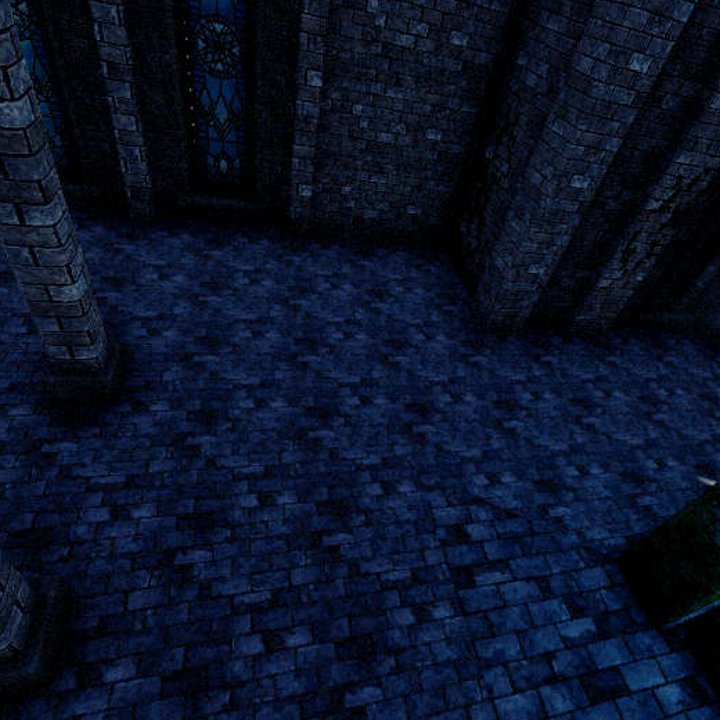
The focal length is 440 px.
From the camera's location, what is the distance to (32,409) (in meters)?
5.56

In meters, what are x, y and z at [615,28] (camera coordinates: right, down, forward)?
(3.14, -4.03, 5.46)

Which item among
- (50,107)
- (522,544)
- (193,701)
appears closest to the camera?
(193,701)

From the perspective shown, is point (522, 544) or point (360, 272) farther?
point (360, 272)

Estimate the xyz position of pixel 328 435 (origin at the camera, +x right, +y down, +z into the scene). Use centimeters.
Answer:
(-40, 104, 599)

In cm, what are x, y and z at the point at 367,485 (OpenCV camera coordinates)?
(11, 159, 550)

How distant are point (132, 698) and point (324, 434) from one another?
328cm

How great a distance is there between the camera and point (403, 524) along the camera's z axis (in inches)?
204

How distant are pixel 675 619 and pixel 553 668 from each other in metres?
1.49

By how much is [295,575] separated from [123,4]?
27.7 ft

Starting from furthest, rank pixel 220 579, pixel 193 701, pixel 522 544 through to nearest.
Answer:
pixel 522 544, pixel 220 579, pixel 193 701

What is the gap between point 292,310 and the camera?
25.9 ft

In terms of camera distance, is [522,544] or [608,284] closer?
[522,544]

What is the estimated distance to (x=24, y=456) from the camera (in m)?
5.09

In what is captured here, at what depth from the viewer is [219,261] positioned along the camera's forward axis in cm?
865

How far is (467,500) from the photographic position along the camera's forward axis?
18.4 ft

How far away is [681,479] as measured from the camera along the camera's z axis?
6441 mm

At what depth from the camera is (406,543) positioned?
4998mm

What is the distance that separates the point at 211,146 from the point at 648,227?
810 centimetres

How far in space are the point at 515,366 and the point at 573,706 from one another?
506 centimetres

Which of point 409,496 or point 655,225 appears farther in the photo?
point 655,225

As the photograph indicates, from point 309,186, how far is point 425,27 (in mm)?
3353

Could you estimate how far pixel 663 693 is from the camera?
13.8 feet
